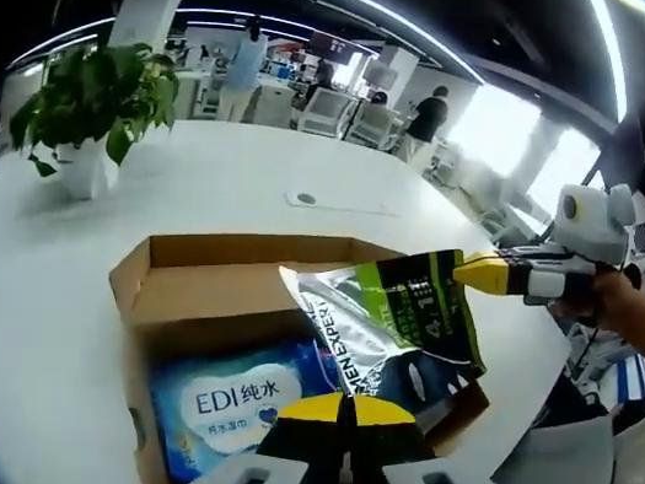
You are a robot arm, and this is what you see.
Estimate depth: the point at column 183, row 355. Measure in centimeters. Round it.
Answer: 19 centimeters
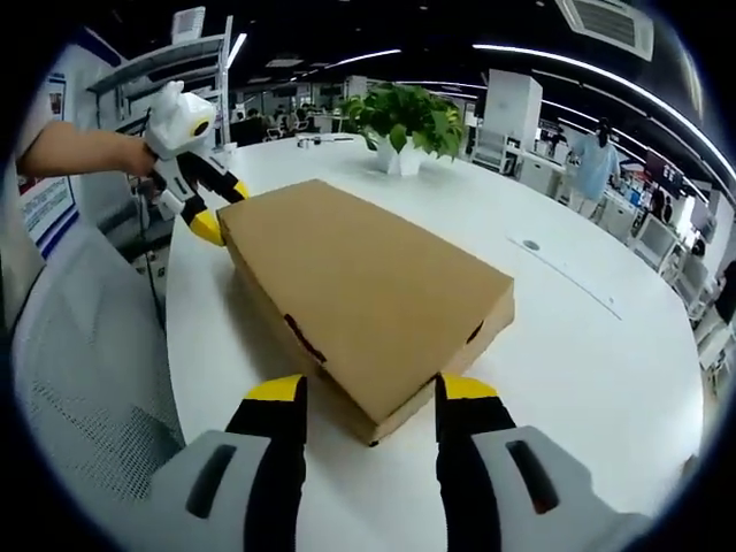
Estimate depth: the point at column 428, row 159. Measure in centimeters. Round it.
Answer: 95 centimeters
